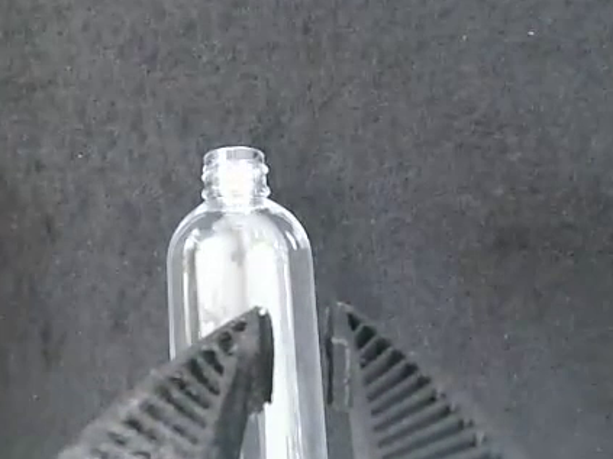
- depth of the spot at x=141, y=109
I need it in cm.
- 23.0 cm.
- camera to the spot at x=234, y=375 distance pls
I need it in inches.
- 4.5 in.
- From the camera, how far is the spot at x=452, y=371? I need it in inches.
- 7.9 in.
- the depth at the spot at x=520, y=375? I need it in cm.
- 19.7 cm.
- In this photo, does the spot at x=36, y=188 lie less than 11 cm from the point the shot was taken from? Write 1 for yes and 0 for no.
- 0
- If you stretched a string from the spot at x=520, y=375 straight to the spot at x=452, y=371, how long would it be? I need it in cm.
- 2.0 cm.
